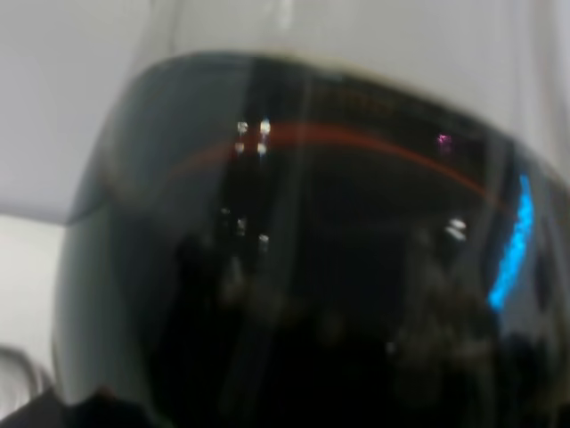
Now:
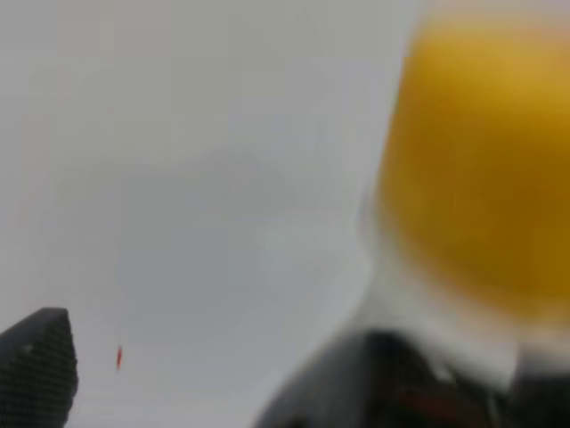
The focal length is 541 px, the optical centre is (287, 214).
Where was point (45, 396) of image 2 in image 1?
on the gripper
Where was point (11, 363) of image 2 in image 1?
on the gripper
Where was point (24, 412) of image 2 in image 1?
on the gripper
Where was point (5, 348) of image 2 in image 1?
on the gripper
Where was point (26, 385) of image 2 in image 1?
on the gripper
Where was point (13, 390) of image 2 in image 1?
on the gripper
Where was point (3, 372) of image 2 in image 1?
on the gripper
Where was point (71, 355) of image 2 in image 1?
on the gripper
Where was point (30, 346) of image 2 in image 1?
on the gripper
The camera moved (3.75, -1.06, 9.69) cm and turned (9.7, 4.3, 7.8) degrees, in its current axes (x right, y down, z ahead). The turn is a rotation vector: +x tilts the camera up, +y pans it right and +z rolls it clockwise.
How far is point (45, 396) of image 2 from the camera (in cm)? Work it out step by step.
Match in image 1: it moves with the camera, so can't triangulate
Depth by eye ≈ 10.5 cm
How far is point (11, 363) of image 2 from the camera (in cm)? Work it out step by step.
Match in image 1: it moves with the camera, so can't triangulate
Depth by eye ≈ 9.2 cm
